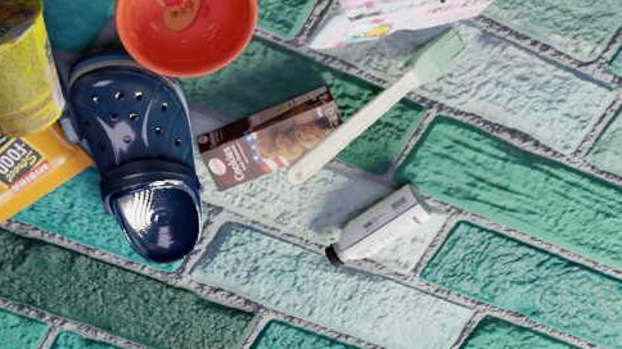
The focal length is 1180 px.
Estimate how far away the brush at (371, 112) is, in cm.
114.6
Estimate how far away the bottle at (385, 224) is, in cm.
122.3
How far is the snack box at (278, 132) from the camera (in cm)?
116.8
